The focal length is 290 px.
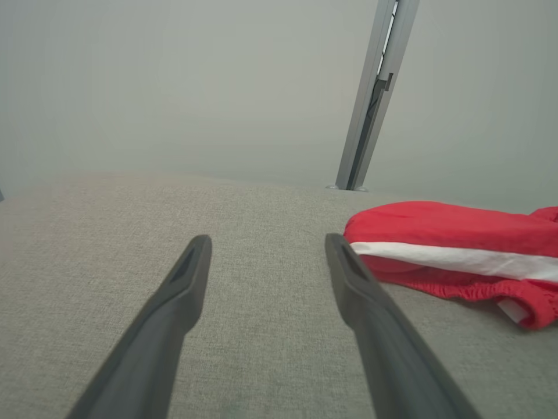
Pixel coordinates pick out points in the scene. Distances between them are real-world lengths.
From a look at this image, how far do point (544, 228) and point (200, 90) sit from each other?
0.575 metres

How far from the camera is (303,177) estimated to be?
0.680 meters

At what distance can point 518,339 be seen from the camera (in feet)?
0.689

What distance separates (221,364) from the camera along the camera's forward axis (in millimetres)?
176

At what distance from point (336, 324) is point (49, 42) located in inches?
27.68

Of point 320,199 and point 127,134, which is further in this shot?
point 127,134

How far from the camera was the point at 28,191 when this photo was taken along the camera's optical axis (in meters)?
0.335

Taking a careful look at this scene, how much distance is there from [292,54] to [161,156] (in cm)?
36.6

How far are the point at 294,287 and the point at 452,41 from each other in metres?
0.571

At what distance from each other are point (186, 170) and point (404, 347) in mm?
674

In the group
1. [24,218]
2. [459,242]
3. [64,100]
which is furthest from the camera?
[64,100]

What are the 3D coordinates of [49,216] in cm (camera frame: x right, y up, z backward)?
(-24.3, -0.7, -29.2)

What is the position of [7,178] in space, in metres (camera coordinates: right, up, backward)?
(-0.692, 0.079, -0.690)

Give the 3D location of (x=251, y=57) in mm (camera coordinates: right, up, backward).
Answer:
(-52, 294, -544)

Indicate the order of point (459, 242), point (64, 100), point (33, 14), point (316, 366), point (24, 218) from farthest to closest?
1. point (64, 100)
2. point (33, 14)
3. point (24, 218)
4. point (459, 242)
5. point (316, 366)

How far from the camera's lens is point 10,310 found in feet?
0.633

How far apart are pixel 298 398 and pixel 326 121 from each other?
1.776ft

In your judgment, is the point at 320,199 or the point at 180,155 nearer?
the point at 320,199

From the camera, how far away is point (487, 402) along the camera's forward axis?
17.1 centimetres

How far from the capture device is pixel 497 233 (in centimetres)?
21.7

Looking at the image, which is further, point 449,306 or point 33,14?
point 33,14

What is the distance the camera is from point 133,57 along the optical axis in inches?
21.31

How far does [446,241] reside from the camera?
0.727 ft
